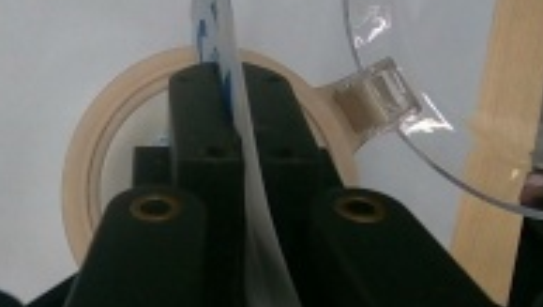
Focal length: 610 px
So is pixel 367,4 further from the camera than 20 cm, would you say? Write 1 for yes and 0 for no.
0
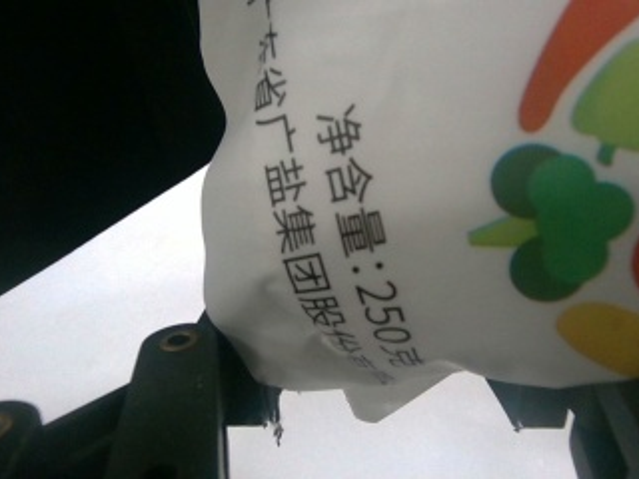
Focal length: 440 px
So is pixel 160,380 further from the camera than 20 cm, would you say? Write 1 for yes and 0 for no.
0
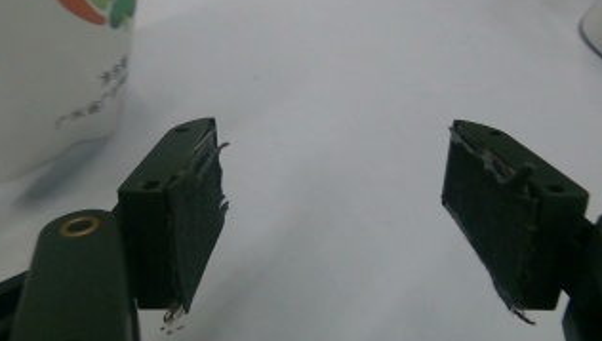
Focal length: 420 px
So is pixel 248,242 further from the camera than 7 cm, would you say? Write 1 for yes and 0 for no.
1
